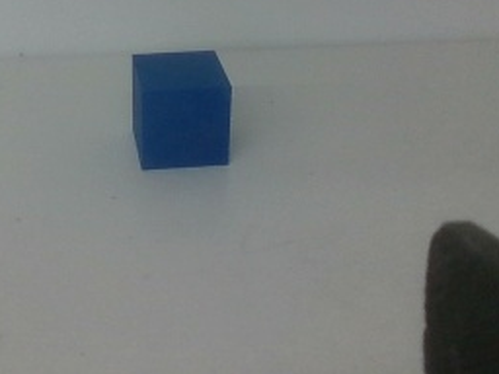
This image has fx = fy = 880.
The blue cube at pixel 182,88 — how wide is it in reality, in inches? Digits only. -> 2.1
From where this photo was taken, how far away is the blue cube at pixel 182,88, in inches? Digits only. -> 19.0
